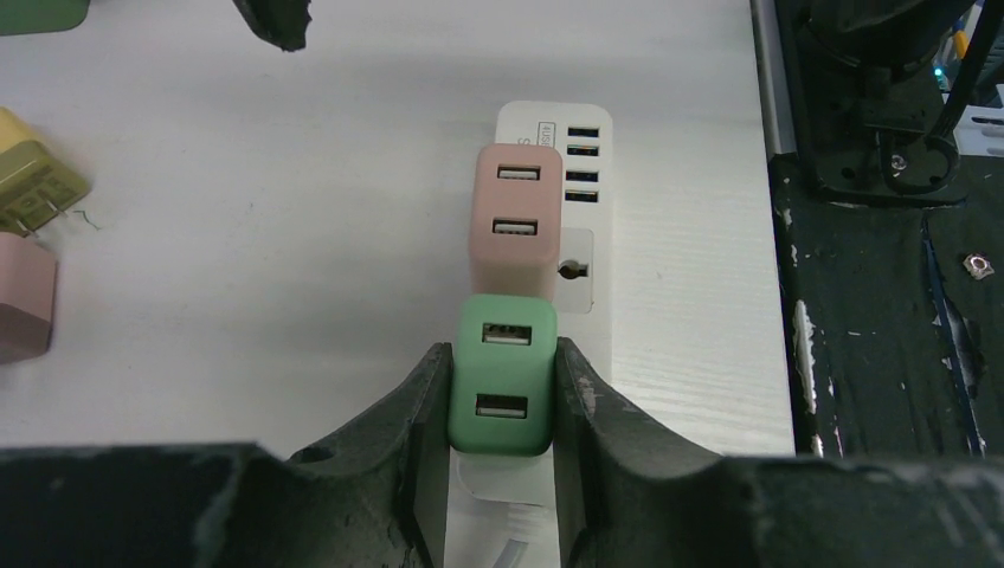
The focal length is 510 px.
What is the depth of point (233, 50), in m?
0.267
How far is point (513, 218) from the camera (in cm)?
14.0
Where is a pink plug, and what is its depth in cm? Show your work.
Location: (26, 259)
Edges: (28, 240), (28, 357)
Size in pixels = 357 - 240 = 117 px
Physical size ≈ 4.6 cm
Distance = focal length × physical size / size in pixels = 510 × 4.6 / 117 = 20.1 cm
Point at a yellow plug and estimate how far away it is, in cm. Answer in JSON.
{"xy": [43, 186], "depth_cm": 21.4}
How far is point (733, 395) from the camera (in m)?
0.201
